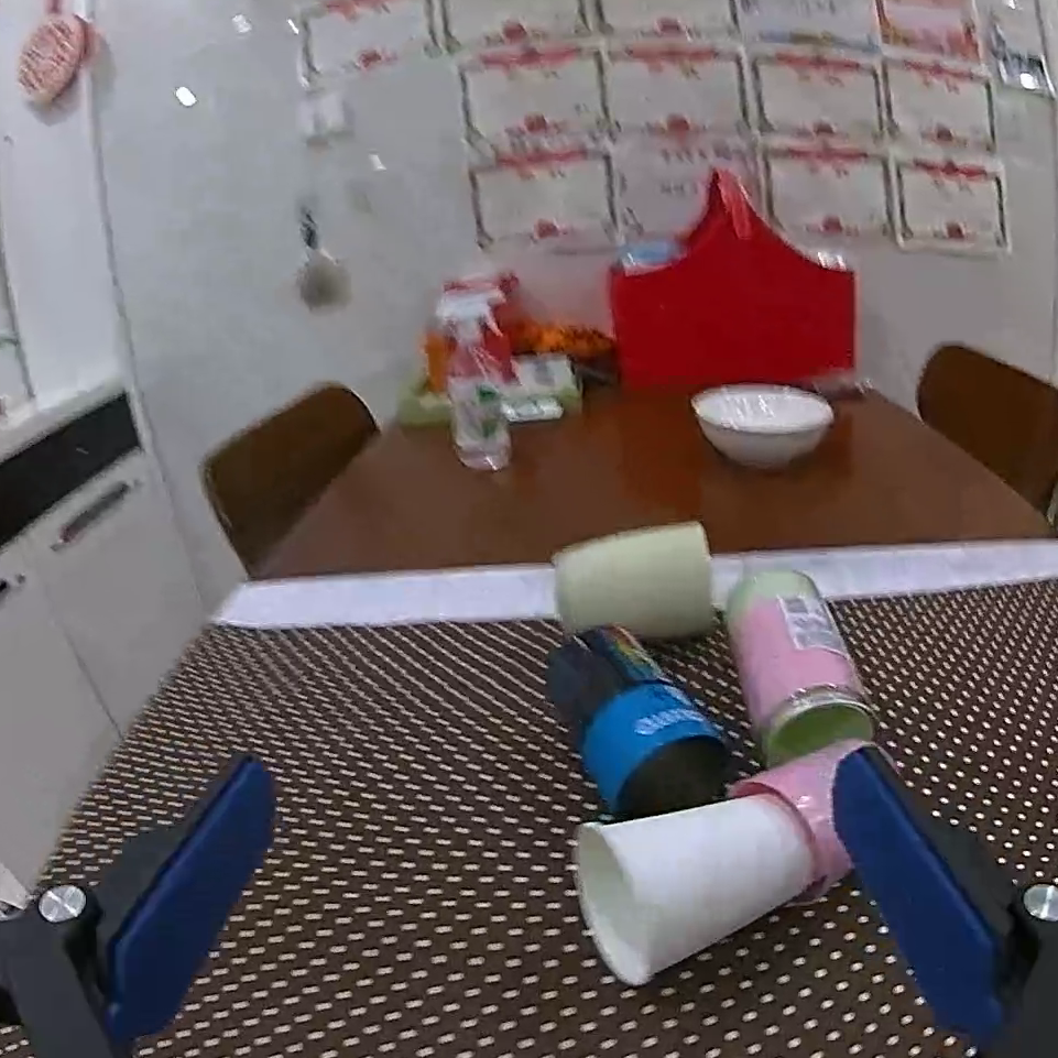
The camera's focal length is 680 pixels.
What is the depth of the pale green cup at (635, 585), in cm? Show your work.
Physical size: about 10.5 cm
Edge pixels: (554, 593), (712, 578)
Size in the image = sqrt((712 - 554)^2 + (593 - 578)^2) = 159 px
Distance = focal length * physical size / size in the image = 680 * 10.5 / 159 = 44.9 cm
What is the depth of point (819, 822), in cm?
25.2
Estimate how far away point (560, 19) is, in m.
0.926
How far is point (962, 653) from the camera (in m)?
0.410
